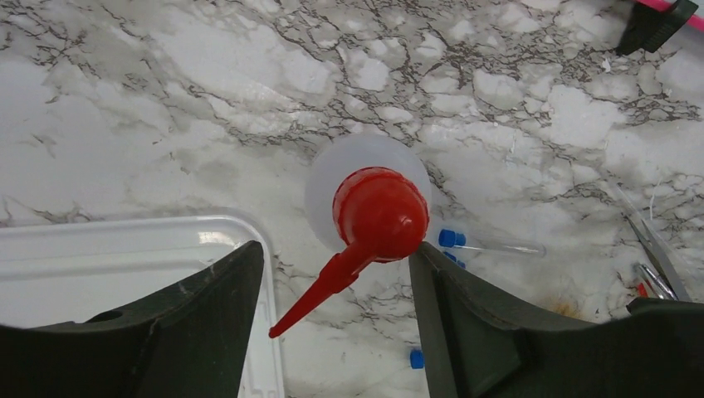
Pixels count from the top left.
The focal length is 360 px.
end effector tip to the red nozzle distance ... 4.4 centimetres
